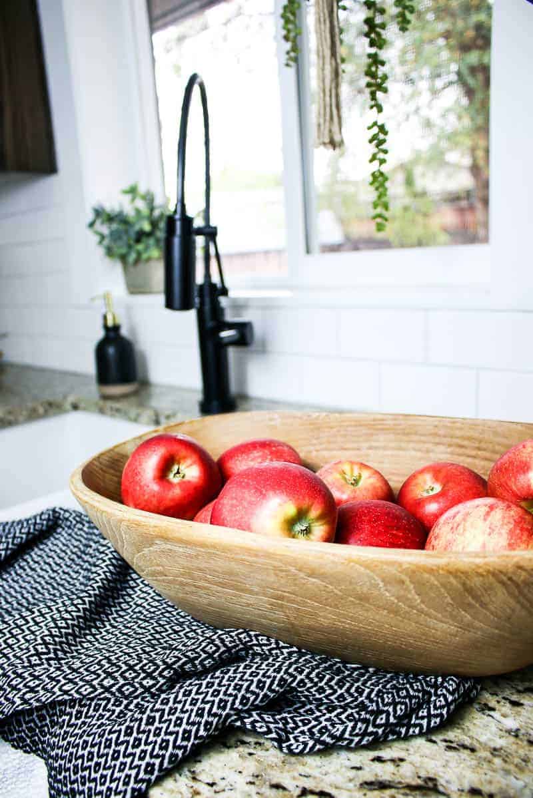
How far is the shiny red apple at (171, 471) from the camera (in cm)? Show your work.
Edges: (121, 479), (221, 479)
Actual span: about 10.3 cm
Span in the image = 221 - 121 = 100 px
Focal length: about 660 px
Distance from the camera = focal length * actual span / span in the image = 660 * 10.3 / 100 = 68.0 cm
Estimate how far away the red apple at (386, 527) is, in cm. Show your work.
Edges: (337, 524), (425, 531)
Actual span: about 7.8 cm
Span in the image = sqrt((425 - 337)^2 + (531 - 524)^2) = 88 px
Distance from the camera = focal length * actual span / span in the image = 660 * 7.8 / 88 = 58.5 cm
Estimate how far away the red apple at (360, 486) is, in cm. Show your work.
Edges: (317, 472), (393, 500)
Actual span: about 8.5 cm
Span in the image = sqrt((393 - 317)^2 + (500 - 472)^2) = 81 px
Distance from the camera = focal length * actual span / span in the image = 660 * 8.5 / 81 = 69.3 cm
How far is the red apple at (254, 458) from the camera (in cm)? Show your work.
Edges: (218, 465), (294, 449)
Actual span: about 8.6 cm
Span in the image = sqrt((294 - 218)^2 + (465 - 449)^2) = 78 px
Distance from the camera = focal length * actual span / span in the image = 660 * 8.6 / 78 = 72.8 cm
